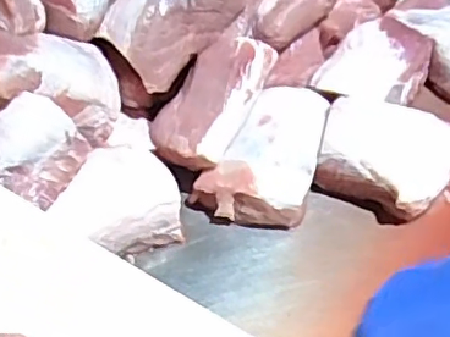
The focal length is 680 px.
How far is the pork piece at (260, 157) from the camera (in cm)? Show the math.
Endpoints: (282, 86), (243, 224)
True size ≈ 16.9 cm
Apparent size = √((282 - 243)² + (224 - 86)²) = 143 px
Depth = focal length × true size / apparent size = 680 × 16.9 / 143 = 80.4 cm
